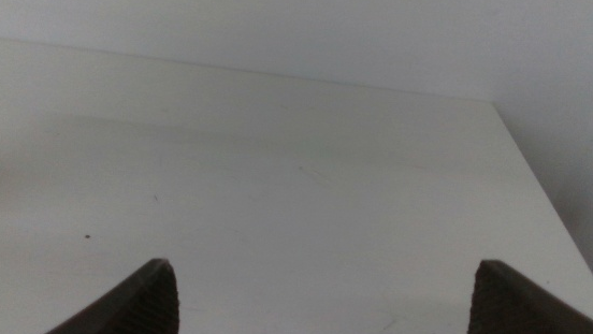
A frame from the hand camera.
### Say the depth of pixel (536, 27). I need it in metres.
Pixel (536, 27) has a depth from the camera of 0.580 m.

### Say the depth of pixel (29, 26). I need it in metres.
Pixel (29, 26) has a depth from the camera of 0.620 m.

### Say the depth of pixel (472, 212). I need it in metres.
Pixel (472, 212) has a depth from the camera of 0.411 m.

